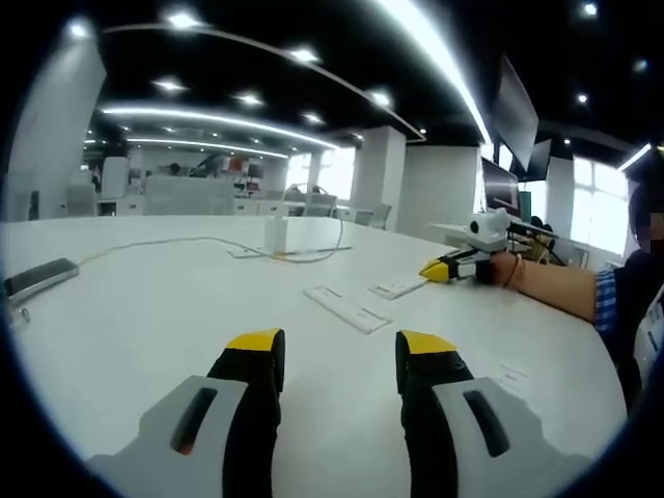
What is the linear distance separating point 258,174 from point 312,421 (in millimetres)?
5578

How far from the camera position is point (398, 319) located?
9.03 inches

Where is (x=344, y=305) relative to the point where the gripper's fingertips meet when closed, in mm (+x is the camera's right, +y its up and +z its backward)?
(9, -22, -127)

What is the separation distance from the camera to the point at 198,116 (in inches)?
132.40

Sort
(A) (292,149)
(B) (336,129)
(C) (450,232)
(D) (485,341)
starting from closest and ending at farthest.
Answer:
1. (D) (485,341)
2. (C) (450,232)
3. (B) (336,129)
4. (A) (292,149)

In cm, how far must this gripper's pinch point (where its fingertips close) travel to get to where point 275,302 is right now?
13.3

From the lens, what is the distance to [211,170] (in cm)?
432.5

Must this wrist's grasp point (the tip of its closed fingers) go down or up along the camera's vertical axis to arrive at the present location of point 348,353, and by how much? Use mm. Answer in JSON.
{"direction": "down", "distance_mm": 40}

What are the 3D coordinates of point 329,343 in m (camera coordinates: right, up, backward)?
(-0.009, -0.086, -0.175)

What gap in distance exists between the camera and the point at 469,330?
20.2 centimetres

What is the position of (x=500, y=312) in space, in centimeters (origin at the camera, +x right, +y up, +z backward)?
(23.1, -9.9, -24.2)

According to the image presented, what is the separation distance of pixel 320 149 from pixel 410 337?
6.011 meters

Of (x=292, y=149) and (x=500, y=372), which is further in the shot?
(x=292, y=149)

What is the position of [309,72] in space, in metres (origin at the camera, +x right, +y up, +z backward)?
(-0.439, 2.525, -2.498)

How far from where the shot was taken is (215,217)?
0.851m

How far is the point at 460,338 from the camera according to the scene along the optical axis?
0.187 meters

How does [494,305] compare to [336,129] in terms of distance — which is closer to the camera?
[494,305]

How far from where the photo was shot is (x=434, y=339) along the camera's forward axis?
0.318 ft

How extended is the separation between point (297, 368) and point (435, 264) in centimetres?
31.9

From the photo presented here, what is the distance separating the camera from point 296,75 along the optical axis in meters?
2.574

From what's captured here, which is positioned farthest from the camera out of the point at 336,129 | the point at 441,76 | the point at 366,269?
the point at 336,129

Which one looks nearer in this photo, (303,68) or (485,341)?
(485,341)

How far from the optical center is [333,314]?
22.7 centimetres

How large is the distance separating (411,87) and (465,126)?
4.445 feet

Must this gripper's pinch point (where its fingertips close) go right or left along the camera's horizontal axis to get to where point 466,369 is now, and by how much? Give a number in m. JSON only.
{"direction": "right", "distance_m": 0.055}

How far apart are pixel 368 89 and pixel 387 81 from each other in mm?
377

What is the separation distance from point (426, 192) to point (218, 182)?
13.561ft
